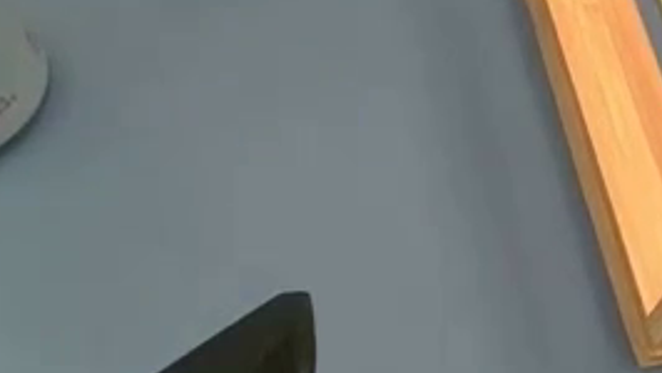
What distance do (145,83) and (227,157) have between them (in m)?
0.046

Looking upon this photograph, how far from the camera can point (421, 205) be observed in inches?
11.05

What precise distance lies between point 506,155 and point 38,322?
0.529 feet

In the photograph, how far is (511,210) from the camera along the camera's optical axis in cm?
27.5

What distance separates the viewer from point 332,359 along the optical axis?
25.9cm

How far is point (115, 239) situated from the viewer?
0.289 metres

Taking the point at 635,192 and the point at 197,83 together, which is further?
the point at 197,83

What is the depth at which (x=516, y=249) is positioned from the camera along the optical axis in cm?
26.8

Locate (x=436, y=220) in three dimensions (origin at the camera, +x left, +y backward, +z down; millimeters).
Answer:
(-37, -277, 12)

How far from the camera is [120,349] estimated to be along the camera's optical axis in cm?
27.0

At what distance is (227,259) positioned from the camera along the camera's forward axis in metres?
0.281

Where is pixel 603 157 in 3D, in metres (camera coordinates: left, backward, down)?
(-0.088, -0.250, -0.010)

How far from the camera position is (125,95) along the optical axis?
317 millimetres

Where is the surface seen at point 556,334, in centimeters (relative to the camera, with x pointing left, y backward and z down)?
(-7.3, -25.2, 4.8)

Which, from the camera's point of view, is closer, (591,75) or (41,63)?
(591,75)

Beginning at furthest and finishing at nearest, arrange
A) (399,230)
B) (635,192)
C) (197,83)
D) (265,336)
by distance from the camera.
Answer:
(197,83), (399,230), (635,192), (265,336)

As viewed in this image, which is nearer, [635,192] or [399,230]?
[635,192]

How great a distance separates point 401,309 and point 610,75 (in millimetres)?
106

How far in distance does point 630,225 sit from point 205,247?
140mm

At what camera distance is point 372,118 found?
30.0 centimetres

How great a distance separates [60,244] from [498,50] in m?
0.168

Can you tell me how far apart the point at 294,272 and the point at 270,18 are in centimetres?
10.7

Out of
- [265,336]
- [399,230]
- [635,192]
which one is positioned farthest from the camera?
[399,230]
